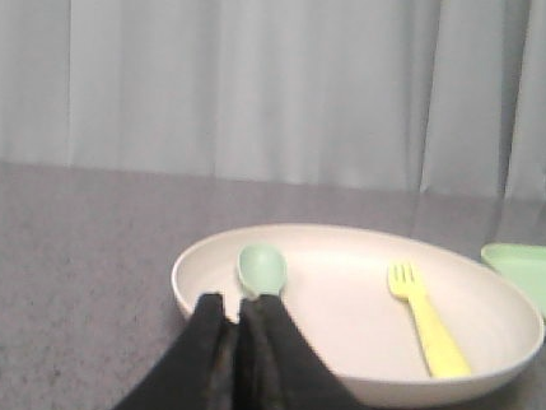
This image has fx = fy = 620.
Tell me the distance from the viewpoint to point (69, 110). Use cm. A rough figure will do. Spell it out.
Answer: seventy-five centimetres
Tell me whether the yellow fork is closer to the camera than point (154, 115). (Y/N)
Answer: Y
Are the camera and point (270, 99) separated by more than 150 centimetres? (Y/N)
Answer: N
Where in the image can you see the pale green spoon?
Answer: (262, 269)
